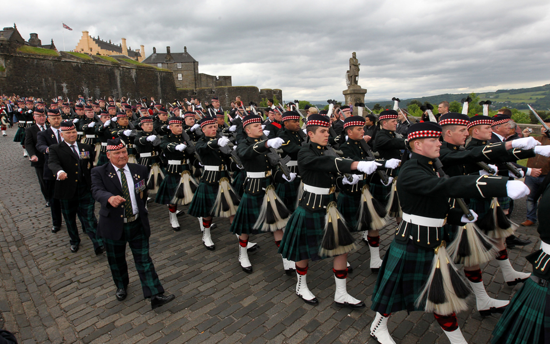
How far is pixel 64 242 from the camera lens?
6336 millimetres

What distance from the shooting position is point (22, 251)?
5988mm

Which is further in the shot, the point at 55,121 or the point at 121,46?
the point at 121,46

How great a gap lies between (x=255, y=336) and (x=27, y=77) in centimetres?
4007

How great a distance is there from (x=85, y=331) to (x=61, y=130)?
3.77 m

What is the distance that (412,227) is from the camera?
3.06m

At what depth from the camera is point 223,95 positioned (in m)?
48.4

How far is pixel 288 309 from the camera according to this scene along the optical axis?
4.07 m

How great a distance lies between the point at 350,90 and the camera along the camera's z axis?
17.8m

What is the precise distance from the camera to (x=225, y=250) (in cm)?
585

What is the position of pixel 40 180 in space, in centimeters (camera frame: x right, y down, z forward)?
(-617, 21, 831)

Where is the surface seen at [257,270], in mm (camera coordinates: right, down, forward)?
(-274, 1586, 5082)

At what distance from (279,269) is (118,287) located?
92.9 inches

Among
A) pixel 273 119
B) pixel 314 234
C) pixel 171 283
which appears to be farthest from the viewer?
pixel 273 119

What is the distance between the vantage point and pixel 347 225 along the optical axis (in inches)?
167

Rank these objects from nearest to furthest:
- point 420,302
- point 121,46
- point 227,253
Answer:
point 420,302
point 227,253
point 121,46

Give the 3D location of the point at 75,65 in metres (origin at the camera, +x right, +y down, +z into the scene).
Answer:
(-23.42, -12.44, 37.06)

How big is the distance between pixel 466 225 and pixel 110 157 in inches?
175

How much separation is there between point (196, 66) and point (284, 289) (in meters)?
64.2

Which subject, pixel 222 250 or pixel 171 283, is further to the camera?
pixel 222 250

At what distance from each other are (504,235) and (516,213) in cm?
365

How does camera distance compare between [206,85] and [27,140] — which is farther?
[206,85]

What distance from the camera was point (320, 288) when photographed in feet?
14.8
